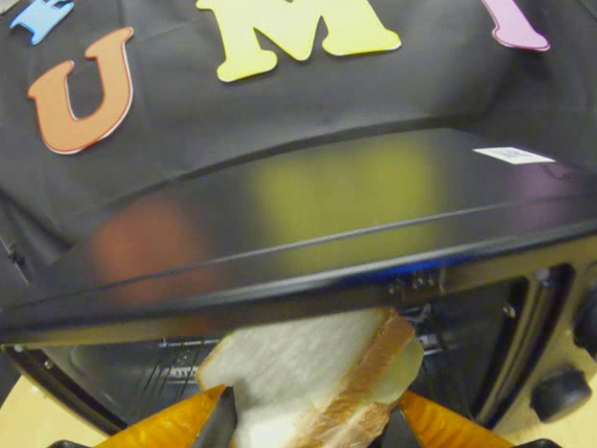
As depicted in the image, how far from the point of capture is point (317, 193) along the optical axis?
0.162 m

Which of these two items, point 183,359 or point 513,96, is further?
point 513,96

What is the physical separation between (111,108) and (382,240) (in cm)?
65.2

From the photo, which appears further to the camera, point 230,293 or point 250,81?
point 250,81

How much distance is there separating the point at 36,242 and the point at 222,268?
80.1 cm

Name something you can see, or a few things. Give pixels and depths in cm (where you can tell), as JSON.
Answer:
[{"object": "sandwich", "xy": [314, 392]}, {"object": "toaster oven", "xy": [348, 247], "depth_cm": 9.9}]

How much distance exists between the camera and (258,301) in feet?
0.290

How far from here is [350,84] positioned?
503 mm

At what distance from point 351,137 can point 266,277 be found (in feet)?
1.592

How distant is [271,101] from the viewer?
1.711 feet

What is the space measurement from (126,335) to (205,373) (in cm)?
6.6

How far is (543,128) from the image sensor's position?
488 mm

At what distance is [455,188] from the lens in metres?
0.125

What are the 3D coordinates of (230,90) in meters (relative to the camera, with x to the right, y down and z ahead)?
(-0.120, -0.281, 0.519)

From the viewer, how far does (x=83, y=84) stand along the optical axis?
506mm

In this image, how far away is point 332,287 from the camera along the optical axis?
0.280 ft

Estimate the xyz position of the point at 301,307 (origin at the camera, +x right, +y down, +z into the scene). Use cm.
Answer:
(0.1, 2.7, 8.9)

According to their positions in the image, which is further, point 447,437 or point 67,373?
point 67,373
